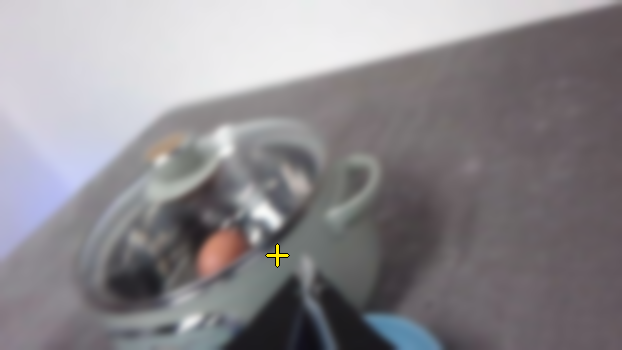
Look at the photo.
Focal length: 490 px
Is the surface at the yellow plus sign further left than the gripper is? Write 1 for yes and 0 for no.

1

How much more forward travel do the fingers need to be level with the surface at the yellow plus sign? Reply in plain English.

For the fingertips to be even with the surface at the yellow plus sign, the arm must advance 17.8 cm.

